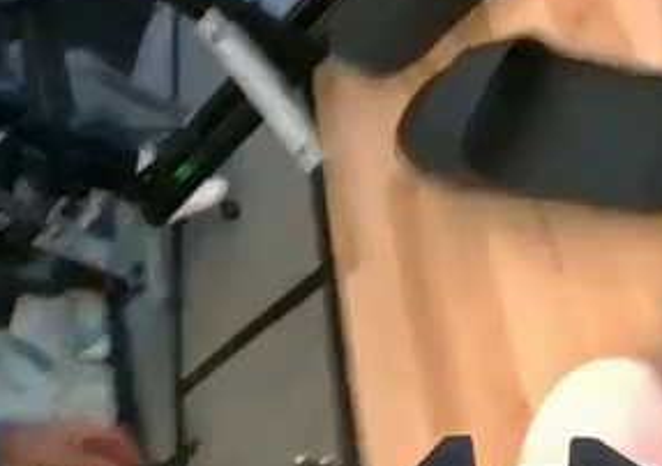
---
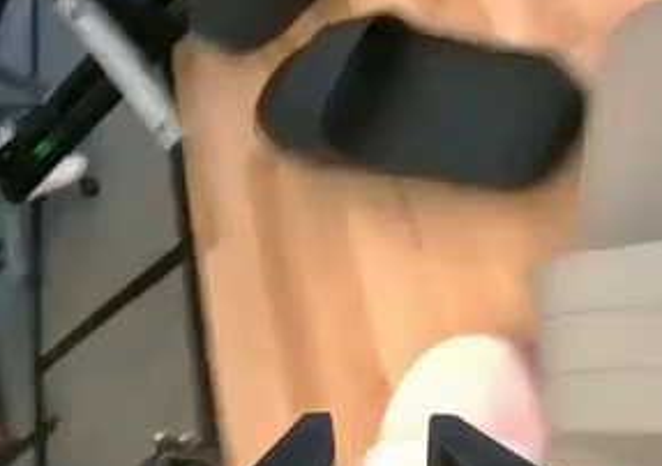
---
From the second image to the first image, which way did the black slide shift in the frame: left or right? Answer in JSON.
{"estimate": "right"}
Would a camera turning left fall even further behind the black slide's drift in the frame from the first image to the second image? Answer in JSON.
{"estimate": "no"}
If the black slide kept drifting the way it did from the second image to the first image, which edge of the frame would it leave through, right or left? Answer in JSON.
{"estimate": "right"}
